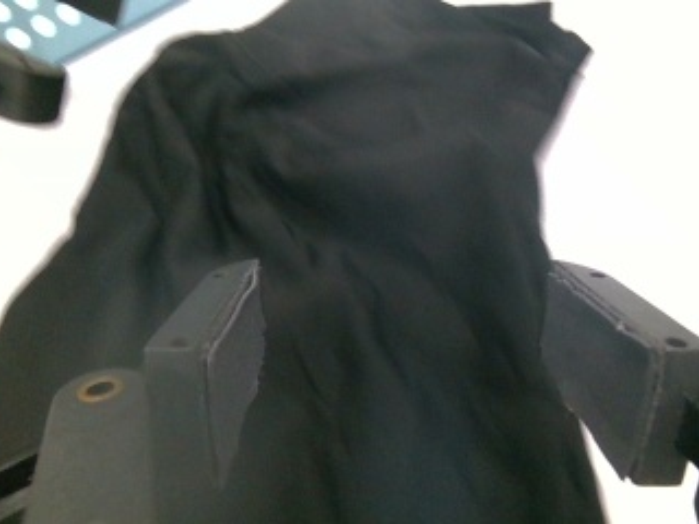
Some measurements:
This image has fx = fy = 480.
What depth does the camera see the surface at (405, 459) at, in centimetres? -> 13.7
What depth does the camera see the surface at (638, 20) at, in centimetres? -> 23.4
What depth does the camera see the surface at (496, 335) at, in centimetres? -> 15.4
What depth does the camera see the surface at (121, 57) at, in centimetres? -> 28.3
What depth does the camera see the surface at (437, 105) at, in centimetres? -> 22.1
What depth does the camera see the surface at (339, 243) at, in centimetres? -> 18.7
